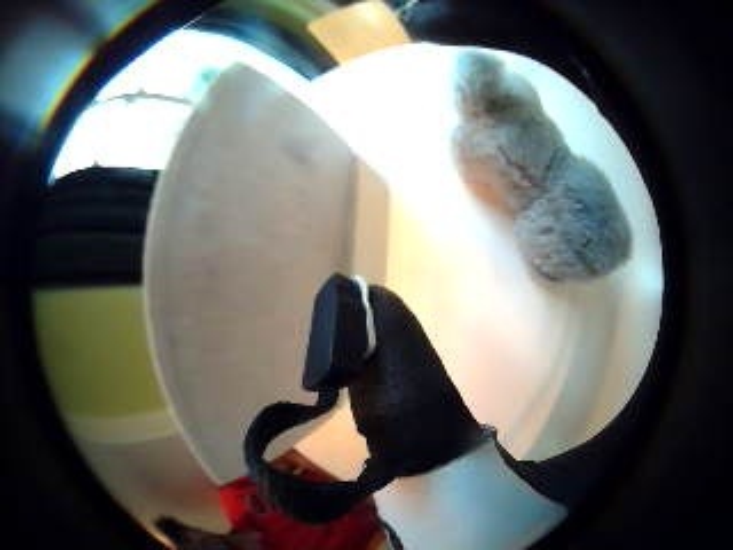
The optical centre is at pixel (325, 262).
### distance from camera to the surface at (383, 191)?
189 millimetres or so.

